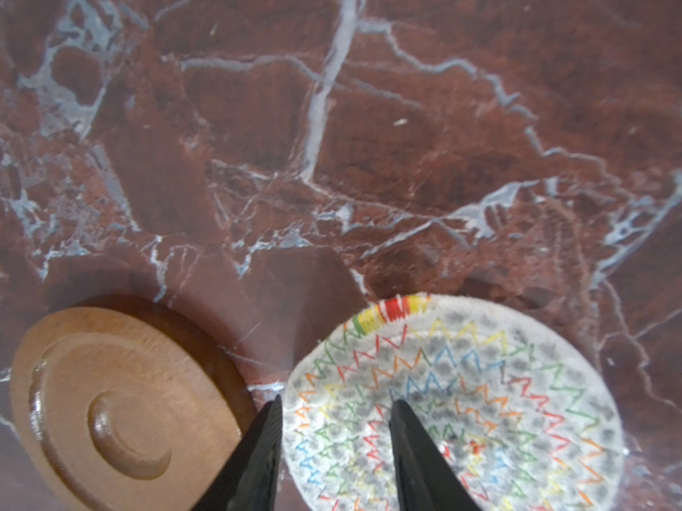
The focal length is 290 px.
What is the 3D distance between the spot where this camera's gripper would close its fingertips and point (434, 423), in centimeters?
3.3

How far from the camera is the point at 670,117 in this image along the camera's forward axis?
0.072m

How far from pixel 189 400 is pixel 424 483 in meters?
0.085

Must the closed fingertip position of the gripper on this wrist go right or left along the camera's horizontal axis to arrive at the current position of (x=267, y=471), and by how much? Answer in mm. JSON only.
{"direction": "left", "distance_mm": 17}

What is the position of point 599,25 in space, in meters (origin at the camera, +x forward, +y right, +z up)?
(0.071, 0.062, 0.052)

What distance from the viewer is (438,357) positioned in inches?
3.50

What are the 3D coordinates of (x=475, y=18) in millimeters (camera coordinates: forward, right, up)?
(74, 35, 57)

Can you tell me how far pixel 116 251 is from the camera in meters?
0.108

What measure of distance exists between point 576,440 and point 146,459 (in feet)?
0.534

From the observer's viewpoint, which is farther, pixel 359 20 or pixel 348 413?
pixel 348 413

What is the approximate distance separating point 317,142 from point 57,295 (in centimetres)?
12.5

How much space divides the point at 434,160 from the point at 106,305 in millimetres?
122

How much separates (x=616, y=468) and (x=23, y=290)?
8.87 inches

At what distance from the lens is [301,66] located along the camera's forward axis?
0.273ft

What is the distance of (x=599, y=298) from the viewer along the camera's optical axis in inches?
3.30

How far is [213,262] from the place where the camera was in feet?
0.335

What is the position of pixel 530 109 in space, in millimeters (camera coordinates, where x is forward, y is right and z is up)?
(77, 50, 36)

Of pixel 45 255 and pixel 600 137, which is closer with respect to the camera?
pixel 600 137

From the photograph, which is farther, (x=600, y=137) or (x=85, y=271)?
(x=85, y=271)

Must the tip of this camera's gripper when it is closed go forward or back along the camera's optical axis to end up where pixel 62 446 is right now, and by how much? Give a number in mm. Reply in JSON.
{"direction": "forward", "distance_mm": 30}

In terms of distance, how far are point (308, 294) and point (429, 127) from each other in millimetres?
61

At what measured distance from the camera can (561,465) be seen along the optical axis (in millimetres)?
90

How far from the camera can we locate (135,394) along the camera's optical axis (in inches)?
4.45

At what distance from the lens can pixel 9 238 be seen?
115 mm

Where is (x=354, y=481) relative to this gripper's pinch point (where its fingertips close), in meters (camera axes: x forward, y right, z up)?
(0.011, 0.008, -0.027)
